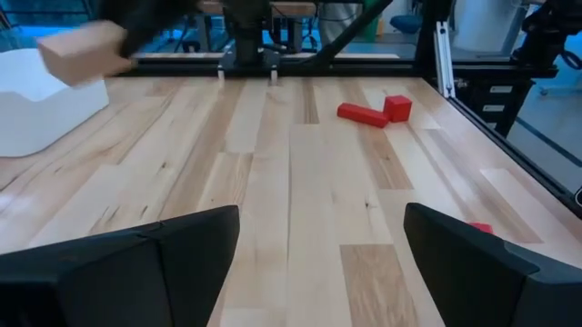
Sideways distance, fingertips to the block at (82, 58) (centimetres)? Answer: 17.2 cm left or so.
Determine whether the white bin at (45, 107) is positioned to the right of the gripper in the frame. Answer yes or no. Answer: no
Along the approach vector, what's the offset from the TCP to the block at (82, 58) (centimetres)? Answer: That'd be 13.9 cm.
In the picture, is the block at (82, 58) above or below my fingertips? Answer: The block at (82, 58) appears above the fingertips in the picture.
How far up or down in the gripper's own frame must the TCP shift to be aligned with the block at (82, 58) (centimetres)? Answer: Move the gripper 5.7 cm up.
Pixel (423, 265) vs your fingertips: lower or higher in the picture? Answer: In the picture, pixel (423, 265) appears lower than the fingertips.
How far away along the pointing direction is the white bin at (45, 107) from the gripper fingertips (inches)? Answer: Roughly 10.8 in.
